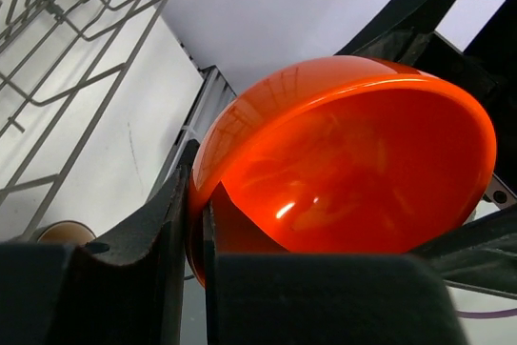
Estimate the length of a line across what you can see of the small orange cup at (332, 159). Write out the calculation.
Actual span ≈ 10.7 cm
Opposite edges: (190, 181), (493, 135)
Span in pixels = √((493 − 190)² + (181 − 135)²) = 306 px
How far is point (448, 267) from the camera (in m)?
0.13
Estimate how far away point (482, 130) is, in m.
0.13
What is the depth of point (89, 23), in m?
0.45
